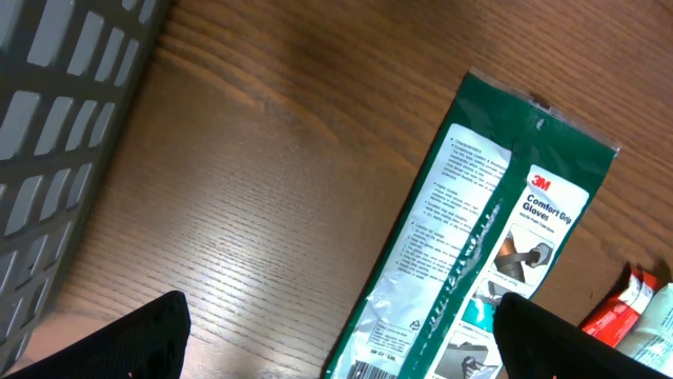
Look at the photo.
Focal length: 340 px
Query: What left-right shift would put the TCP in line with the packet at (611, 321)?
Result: right by 9.1 inches
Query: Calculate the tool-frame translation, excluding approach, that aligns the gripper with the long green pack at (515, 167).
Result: right by 5.2 inches / down by 0.9 inches
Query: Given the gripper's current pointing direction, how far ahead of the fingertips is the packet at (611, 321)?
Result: approximately 5.4 inches
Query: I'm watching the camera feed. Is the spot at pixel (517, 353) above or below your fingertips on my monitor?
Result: below
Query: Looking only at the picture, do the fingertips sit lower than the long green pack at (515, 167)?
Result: yes
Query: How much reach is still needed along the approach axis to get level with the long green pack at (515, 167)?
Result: approximately 6.5 inches
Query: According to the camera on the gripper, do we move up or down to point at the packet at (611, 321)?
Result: down
